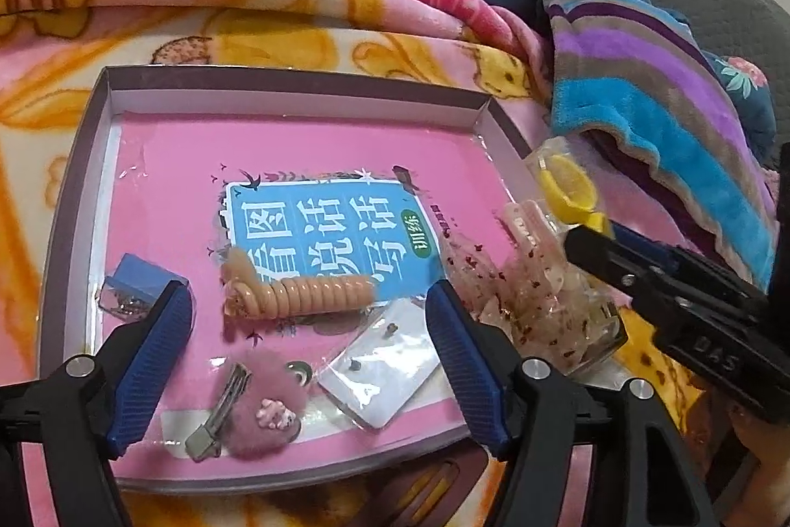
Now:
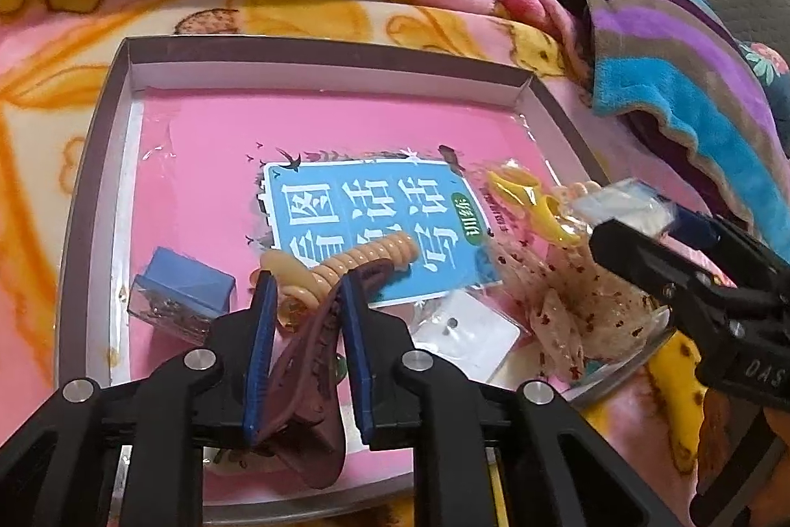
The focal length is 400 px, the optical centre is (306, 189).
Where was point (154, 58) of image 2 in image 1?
[131, 86]
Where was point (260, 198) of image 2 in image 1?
[221, 214]
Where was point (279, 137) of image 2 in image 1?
[242, 158]
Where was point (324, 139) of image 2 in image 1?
[285, 160]
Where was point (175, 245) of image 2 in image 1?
[143, 253]
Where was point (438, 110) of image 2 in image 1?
[395, 133]
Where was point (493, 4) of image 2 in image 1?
[460, 28]
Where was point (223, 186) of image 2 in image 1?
[189, 203]
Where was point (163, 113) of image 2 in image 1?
[138, 136]
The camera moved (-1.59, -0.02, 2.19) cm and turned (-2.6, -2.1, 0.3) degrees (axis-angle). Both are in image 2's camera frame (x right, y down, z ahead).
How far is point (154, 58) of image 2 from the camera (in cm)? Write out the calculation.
Match in image 1: (131, 86)
Lens distortion: too large to triangulate
Depth ~ 21.7 cm
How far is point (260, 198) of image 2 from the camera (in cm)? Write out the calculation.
Match in image 1: (221, 214)
Lens distortion: small
With the camera's turn undone = (221, 214) rotated by (2.6, 2.1, -0.3) degrees = (236, 196)
Parallax in x = 236 - 260 = -24 px
Pixels from centre = 236 - 306 = -70 px
Depth = (focal length * move right - pixels from centre * move ahead) / parallax = (400 * (-1.59) - (-70) * 2.19) / (-24) = (-636 - (-153.3)) / (-24) = -482.7 / (-24) = 20.1 cm
